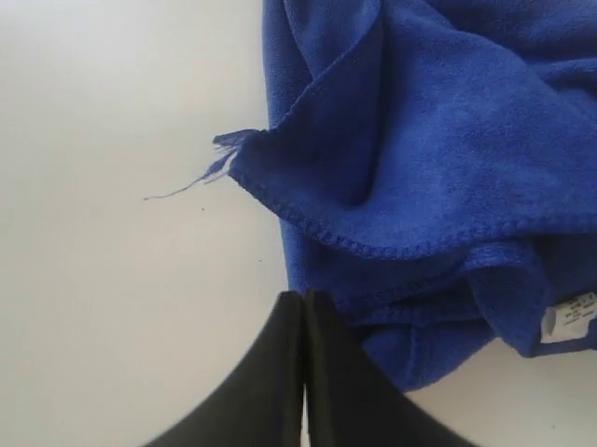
The blue towel located at (x=423, y=163) lies at roughly 0.195 m from the camera.
In the gripper's frame, the blue towel located at (x=423, y=163) sits relative to its pointing line, up or down, at 0.019 m up.
In the left-right direction, the blue towel located at (x=423, y=163) is displaced from the claw by 0.052 m to the right.
